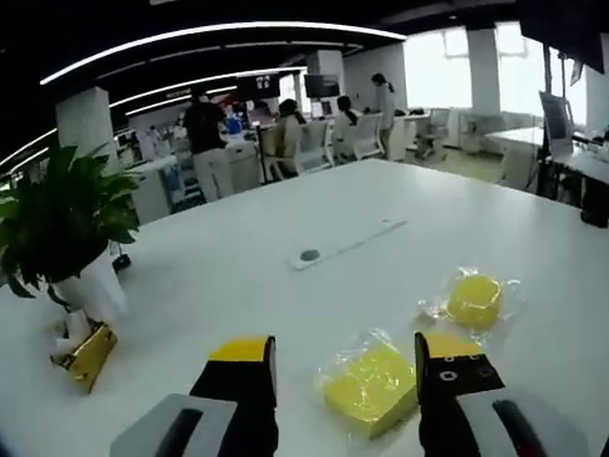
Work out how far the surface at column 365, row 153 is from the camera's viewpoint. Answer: 3.12 meters
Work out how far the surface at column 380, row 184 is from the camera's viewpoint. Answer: 0.89 meters
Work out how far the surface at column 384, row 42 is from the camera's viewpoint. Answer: 5.12 meters
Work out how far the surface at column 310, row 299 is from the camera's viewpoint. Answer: 0.42 meters
